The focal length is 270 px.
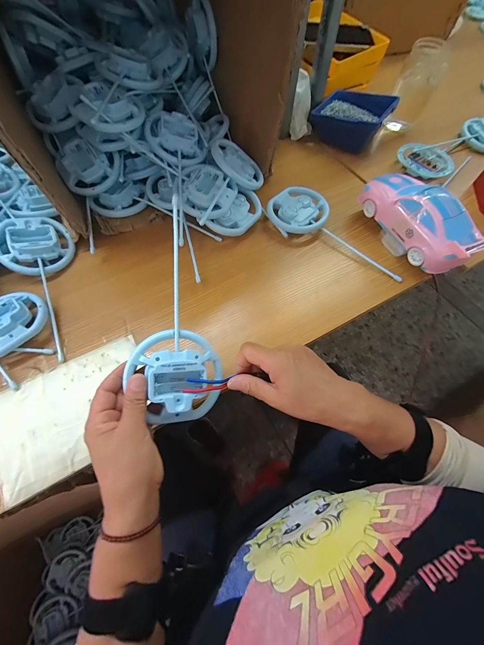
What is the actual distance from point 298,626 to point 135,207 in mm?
534

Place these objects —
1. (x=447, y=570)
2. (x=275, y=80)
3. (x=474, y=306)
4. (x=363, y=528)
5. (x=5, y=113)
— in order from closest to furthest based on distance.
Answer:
(x=447, y=570), (x=363, y=528), (x=5, y=113), (x=275, y=80), (x=474, y=306)

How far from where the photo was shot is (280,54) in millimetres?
378

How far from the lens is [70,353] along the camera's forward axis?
378 mm

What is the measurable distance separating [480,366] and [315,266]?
109.2 cm

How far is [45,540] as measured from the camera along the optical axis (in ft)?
2.92

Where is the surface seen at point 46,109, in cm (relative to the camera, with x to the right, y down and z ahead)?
(-30.4, -33.1, 42.5)

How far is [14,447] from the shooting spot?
12.65 inches

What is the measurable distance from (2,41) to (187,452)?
2.550 feet

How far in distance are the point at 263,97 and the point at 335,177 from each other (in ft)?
0.64

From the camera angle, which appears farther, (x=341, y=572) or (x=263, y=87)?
(x=263, y=87)

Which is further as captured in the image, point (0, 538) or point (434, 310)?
point (434, 310)

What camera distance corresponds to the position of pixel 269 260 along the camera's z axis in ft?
1.48

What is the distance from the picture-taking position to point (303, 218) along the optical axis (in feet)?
1.51

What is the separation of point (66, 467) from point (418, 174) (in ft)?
2.34

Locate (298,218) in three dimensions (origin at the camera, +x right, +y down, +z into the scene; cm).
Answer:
(9.5, -17.3, 45.8)

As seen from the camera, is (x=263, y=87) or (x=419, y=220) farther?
(x=263, y=87)

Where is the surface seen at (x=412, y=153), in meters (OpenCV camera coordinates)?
(0.329, -0.326, 0.528)

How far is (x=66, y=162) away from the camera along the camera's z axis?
437 mm

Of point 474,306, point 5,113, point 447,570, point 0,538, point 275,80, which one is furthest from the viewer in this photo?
point 474,306

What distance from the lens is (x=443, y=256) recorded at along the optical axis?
1.214 feet

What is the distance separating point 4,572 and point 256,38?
1.34 m

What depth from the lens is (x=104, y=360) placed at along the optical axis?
370mm
